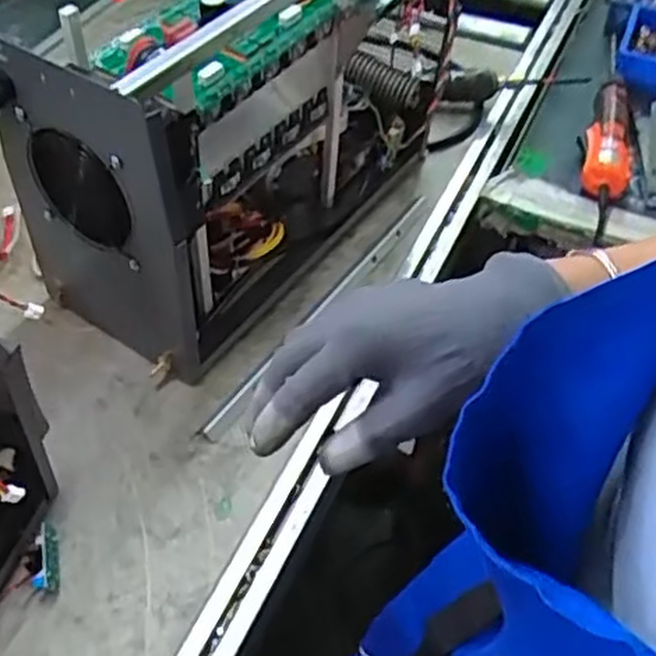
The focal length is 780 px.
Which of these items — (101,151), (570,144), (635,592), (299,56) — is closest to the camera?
(635,592)

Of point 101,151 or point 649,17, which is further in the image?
point 649,17

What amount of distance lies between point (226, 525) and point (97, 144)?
1.065 ft

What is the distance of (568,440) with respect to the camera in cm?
30.5

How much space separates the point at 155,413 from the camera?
72.3cm

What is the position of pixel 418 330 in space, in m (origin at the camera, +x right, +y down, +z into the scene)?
(0.043, 0.001, 0.385)

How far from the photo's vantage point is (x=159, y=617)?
0.590 metres

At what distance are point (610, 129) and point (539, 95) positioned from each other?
0.137m

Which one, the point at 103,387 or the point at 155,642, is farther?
the point at 103,387

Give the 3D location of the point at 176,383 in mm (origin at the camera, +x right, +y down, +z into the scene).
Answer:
(-147, 53, 742)

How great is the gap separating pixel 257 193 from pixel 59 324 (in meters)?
0.245

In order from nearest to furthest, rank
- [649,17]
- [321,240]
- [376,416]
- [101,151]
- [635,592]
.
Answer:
[635,592], [376,416], [101,151], [321,240], [649,17]

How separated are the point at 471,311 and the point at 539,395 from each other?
9.8cm

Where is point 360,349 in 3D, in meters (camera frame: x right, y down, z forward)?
(0.015, 0.011, 0.385)

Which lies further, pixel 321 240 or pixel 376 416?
pixel 321 240

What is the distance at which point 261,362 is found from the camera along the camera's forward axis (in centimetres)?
75.6

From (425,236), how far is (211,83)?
13.70 inches

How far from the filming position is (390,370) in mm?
387

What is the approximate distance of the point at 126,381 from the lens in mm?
742

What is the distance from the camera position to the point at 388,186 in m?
0.951

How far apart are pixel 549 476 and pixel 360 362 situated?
111mm

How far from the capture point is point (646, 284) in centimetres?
27.5

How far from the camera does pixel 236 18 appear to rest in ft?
1.989
